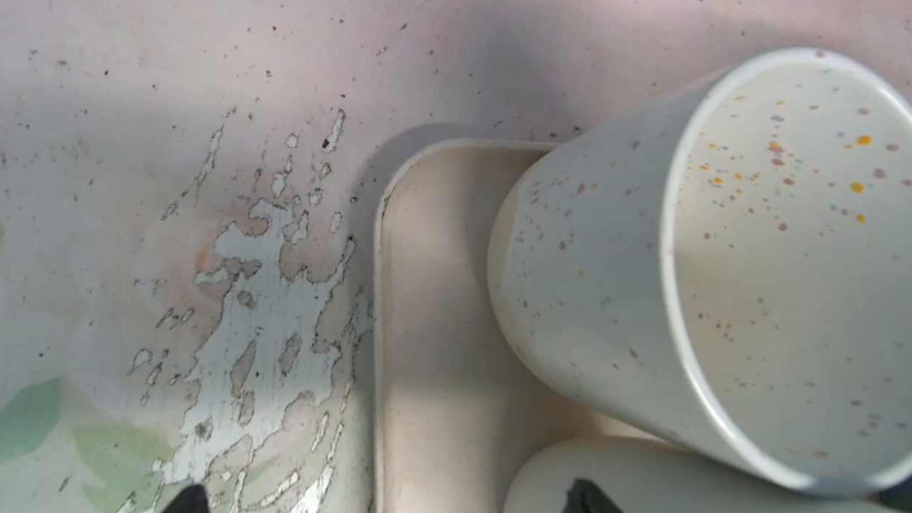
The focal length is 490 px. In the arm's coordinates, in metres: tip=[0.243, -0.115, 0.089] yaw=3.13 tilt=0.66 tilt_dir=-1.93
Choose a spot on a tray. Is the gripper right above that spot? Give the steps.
Tray: pixel (464, 412)
Spot straight below the gripper: (331, 392)
Offset right in the picture: about 0.048 m
Offset up in the picture: about -0.007 m
Picture right, in the arm's axes = (cos(yaw), sin(yaw)) = (cos(3.13), sin(3.13)) = (-1.000, 0.012)
Picture up, in the arm's axes = (-sin(yaw), cos(yaw)) = (-0.012, -1.000)
Move = offset right * picture right + offset up * picture up = 0.048 * (-1.000, 0.012) + (-0.007) * (-0.012, -1.000) = (-0.048, 0.008) m
New position = tip + move = (0.243, -0.115) + (-0.048, 0.008) = (0.195, -0.107) m
Distance to move = sqrt((-0.048)^2 + 0.008^2) = 0.049 m
Lined up (within 0.02 m)? 0.049 >= 0.02, so no
